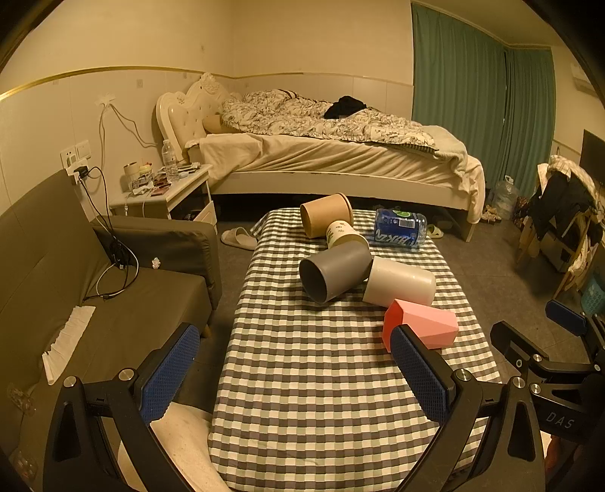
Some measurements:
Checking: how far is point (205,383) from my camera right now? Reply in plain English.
I'd estimate 68.5 centimeters.
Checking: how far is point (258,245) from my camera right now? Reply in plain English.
I'd estimate 47.2 centimeters.
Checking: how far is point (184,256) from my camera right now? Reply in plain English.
I'd estimate 70.7 centimeters.
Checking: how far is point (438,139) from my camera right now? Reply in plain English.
I'd estimate 114.0 centimeters.
